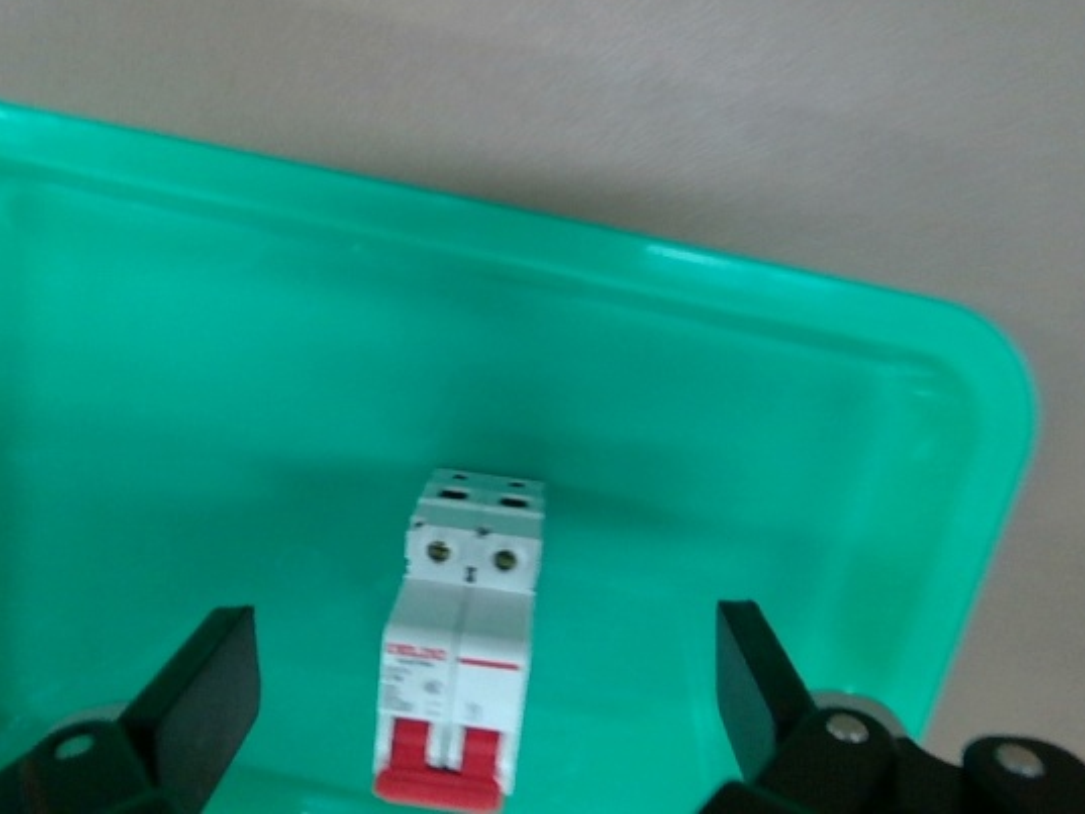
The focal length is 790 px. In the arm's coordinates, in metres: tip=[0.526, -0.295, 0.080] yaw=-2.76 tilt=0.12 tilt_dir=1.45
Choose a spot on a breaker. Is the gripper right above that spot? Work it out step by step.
Breaker: pixel (463, 655)
Going straight down, the gripper lands at: (506, 518)
Gap right in the picture ~ -0.009 m
Gap up in the picture ~ -0.021 m
Picture right, in the arm's axes = (cos(yaw), sin(yaw)) = (cos(-2.76), sin(-2.76)) = (-0.928, -0.372)
Picture up, in the arm's axes = (-sin(yaw), cos(yaw)) = (0.372, -0.928)
Move = gap right * picture right + gap up * picture up = -0.009 * (-0.928, -0.372) + (-0.021) * (0.372, -0.928) = (0.001, 0.023) m
New position = tip + move = (0.526, -0.295) + (0.001, 0.023) = (0.527, -0.272) m
Length of the move = sqrt(0.001**2 + 0.023**2) = 0.023 m
Lined up (within 0.02 m)? 0.023 >= 0.02, so no
